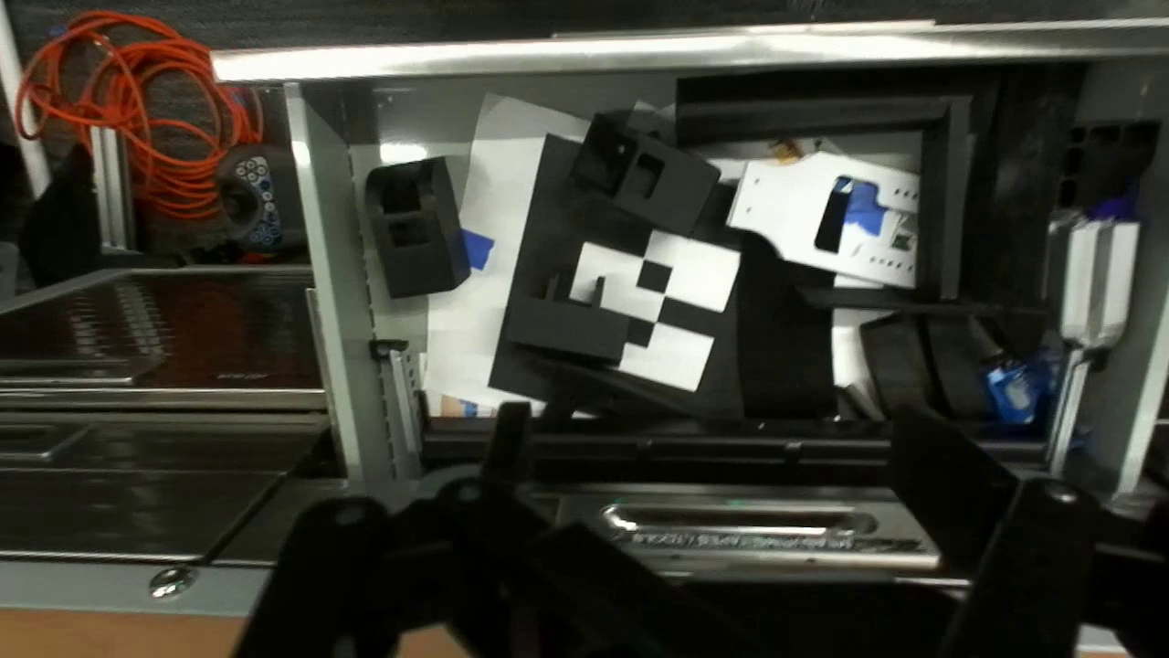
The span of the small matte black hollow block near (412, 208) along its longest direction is 8.4cm.
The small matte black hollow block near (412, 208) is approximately 5.5cm in width.
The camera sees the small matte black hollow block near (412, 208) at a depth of 41.6cm.
